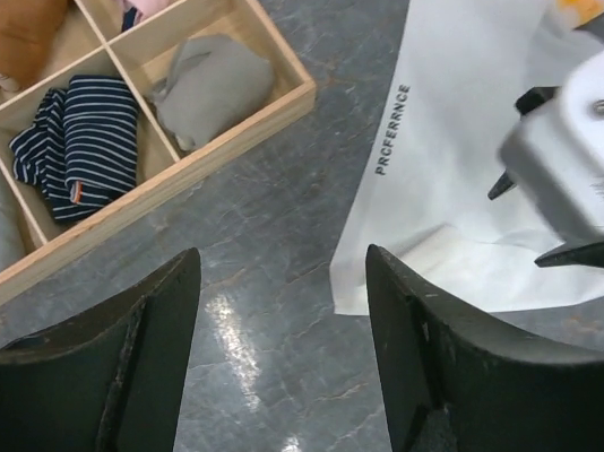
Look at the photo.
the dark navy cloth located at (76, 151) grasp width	9.8 cm.
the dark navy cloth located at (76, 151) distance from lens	30.3 cm.
